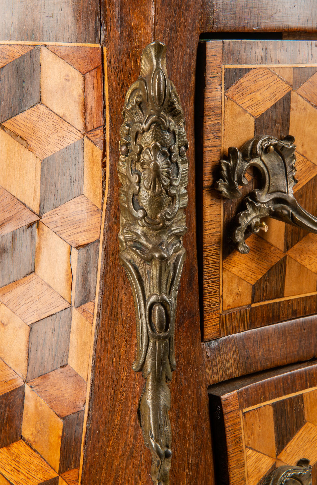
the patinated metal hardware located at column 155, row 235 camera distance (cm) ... 43.2
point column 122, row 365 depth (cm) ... 45.8
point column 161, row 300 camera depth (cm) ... 43.2
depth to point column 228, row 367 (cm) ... 50.4
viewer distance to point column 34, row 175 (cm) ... 44.6
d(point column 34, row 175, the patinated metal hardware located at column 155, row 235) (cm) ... 8.4
